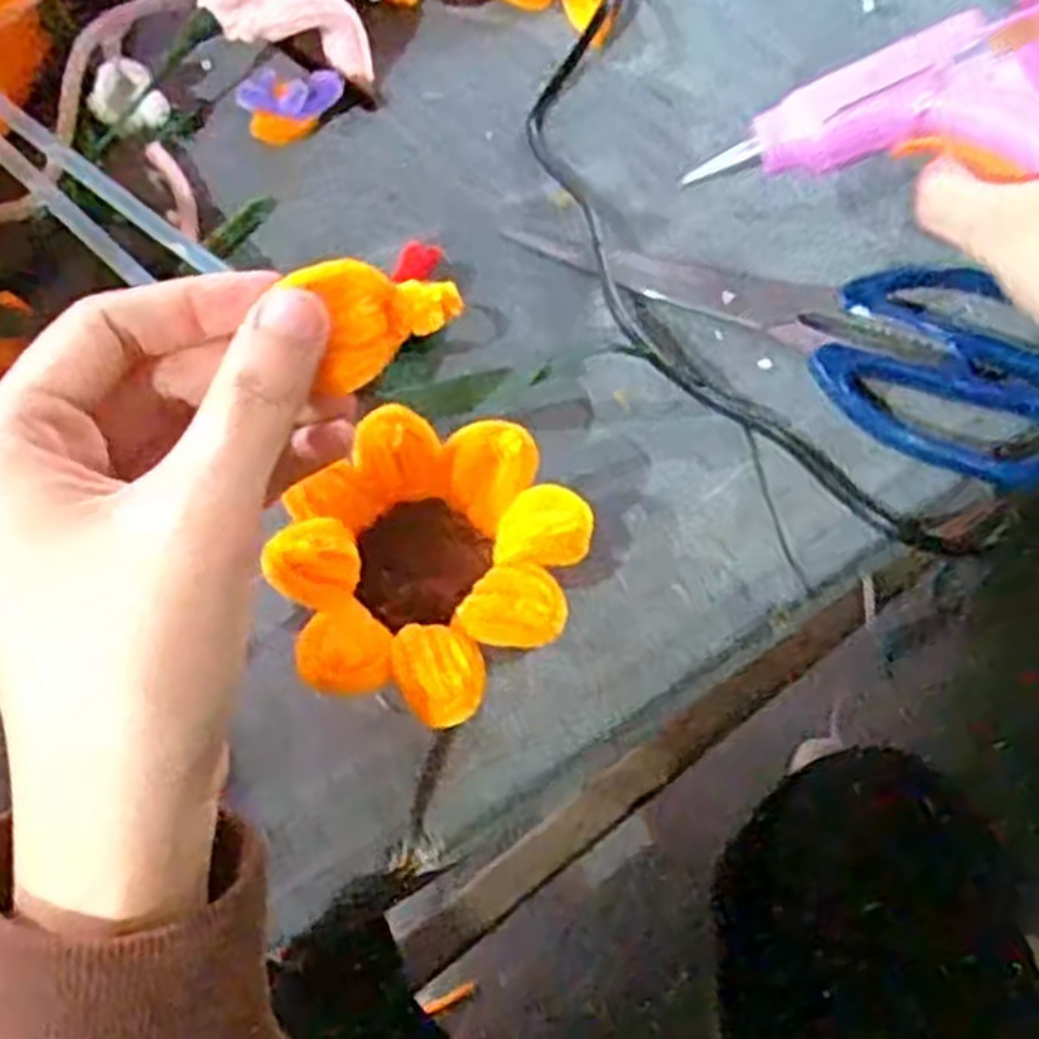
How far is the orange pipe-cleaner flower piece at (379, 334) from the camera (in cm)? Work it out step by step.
Edges: (322, 356), (464, 305)
True span ≈ 3.4 cm
Apparent span = √((464 − 322)² + (356 − 305)²) = 151 px
Focal length ≈ 1050 px
Distance from the camera = focal length × true span ÷ apparent span = 1050 × 3.4 ÷ 151 = 23.6 cm
